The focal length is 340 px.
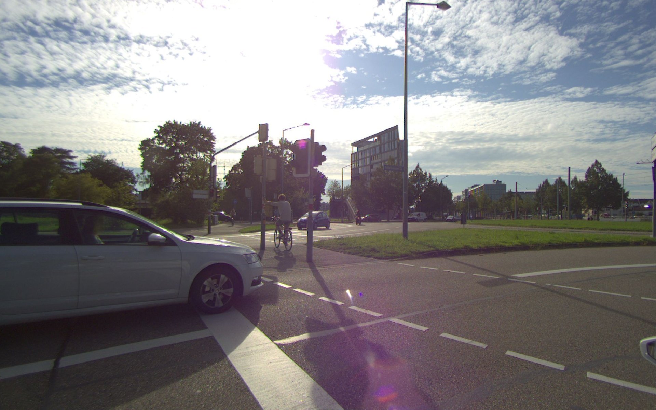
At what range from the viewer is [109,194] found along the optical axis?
84.1ft

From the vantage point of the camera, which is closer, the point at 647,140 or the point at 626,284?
the point at 626,284

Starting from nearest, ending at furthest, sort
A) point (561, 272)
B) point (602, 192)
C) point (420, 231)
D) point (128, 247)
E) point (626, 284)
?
point (128, 247), point (626, 284), point (561, 272), point (420, 231), point (602, 192)

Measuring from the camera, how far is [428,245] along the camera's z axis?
10.9 m

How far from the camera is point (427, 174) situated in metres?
75.9

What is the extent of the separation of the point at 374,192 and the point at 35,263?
221 ft

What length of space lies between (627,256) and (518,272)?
564cm

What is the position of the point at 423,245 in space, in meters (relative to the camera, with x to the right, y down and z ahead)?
(3.05, 1.21, 10.99)

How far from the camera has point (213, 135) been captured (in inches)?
2886

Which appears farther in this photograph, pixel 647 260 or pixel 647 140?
pixel 647 140

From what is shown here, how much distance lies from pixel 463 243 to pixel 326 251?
4823 mm

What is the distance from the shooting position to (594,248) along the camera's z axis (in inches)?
476

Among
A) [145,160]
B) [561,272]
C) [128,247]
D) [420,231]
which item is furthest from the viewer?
[145,160]

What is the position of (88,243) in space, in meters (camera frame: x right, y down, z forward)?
(-2.70, 0.38, 3.75)

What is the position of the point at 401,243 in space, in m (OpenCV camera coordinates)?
(2.40, 1.18, 11.40)

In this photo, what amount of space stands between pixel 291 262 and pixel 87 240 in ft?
16.9

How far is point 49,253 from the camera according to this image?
3.62m

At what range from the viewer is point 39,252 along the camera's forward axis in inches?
141

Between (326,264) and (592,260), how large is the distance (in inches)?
295

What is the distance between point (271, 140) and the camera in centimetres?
7068

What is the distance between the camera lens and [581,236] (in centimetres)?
1437

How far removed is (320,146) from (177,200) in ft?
86.7
